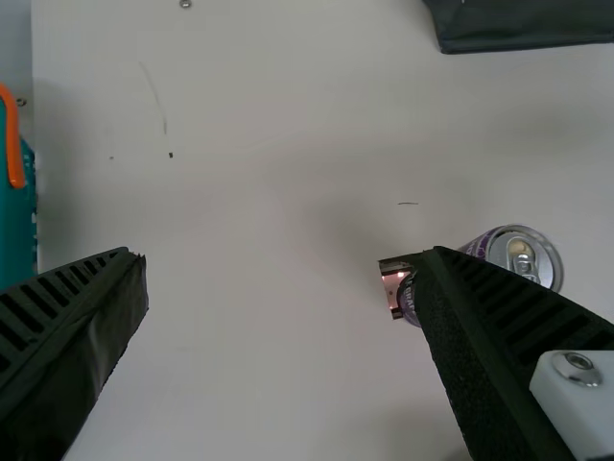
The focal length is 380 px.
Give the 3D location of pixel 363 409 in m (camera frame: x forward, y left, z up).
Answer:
(0.335, -0.050, -0.166)

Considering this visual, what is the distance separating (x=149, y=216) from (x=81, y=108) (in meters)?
0.145

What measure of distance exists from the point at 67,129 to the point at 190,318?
0.771 ft

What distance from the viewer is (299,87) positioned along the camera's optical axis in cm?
43.9

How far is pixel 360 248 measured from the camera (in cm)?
38.5

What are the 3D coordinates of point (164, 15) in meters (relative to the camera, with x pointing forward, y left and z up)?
(0.444, 0.171, 0.250)

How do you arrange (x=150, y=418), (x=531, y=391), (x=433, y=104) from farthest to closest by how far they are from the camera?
(x=433, y=104), (x=150, y=418), (x=531, y=391)

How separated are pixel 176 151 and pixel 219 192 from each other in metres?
0.065

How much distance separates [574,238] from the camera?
1.399ft

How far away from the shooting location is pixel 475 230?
1.351 ft

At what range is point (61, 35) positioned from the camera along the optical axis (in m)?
0.416

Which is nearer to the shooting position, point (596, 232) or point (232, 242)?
point (232, 242)

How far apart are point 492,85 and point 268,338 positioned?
42.3 cm

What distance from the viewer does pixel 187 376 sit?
12.75 inches

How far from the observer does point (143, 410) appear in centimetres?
31.0

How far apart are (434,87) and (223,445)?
0.453 meters

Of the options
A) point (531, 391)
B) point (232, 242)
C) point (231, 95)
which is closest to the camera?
point (531, 391)

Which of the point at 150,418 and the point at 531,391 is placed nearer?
the point at 531,391

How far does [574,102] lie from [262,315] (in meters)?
0.493

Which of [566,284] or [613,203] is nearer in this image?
[566,284]

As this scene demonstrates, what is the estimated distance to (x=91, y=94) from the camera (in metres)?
0.398

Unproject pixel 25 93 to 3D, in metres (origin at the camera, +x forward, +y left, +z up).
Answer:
(0.397, 0.302, 0.140)

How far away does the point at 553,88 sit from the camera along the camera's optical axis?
0.498m
